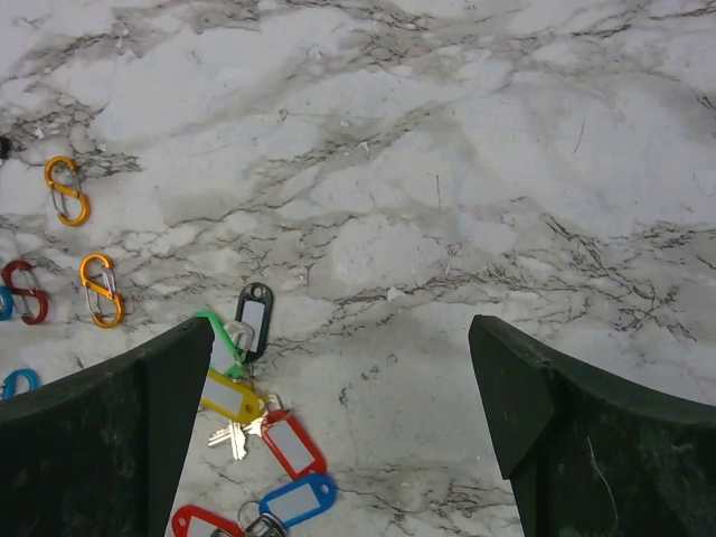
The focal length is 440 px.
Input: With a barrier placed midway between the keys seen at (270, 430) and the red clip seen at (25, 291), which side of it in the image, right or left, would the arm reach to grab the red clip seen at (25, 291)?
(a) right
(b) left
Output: (b) left
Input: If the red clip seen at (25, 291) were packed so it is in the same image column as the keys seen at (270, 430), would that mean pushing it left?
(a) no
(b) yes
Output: (a) no
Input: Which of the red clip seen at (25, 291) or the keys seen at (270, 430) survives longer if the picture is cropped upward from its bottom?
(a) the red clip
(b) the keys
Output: (a) the red clip
